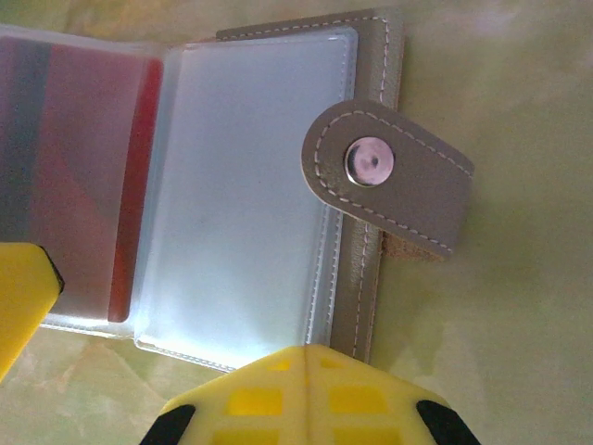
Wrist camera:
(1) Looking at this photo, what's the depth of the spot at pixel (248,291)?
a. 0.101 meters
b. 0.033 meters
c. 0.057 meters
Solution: a. 0.101 meters
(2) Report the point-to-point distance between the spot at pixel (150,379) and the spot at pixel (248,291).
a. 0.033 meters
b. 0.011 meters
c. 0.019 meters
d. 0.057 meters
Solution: d. 0.057 meters
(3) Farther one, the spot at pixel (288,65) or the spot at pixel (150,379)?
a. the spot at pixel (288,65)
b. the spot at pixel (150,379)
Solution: b. the spot at pixel (150,379)
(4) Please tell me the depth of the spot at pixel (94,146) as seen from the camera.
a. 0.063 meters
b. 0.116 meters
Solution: b. 0.116 meters
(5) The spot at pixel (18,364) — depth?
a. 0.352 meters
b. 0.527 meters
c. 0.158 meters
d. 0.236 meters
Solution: c. 0.158 meters
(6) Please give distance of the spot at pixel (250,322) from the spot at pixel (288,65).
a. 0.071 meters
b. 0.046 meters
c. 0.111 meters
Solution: a. 0.071 meters
